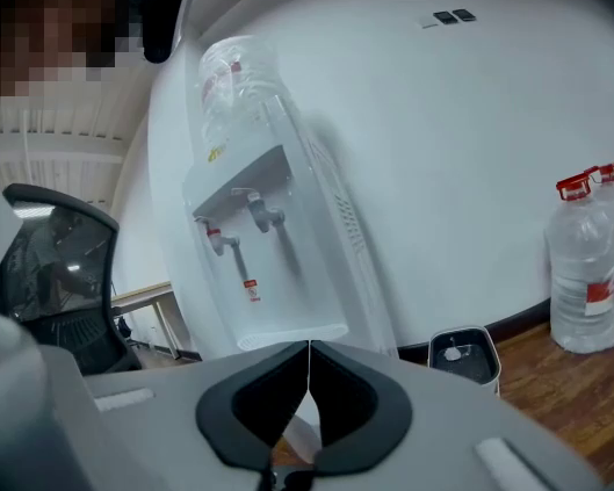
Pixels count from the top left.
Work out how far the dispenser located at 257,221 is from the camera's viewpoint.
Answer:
It's about 24.1 cm away.
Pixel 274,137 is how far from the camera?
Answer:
23.4 cm, roughly.
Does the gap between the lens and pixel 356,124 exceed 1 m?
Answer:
No
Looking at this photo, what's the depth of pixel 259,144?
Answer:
Roughly 24.4 cm from the viewpoint.
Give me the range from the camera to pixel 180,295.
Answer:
It's about 77.7 cm away.
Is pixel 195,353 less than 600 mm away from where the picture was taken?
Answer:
No
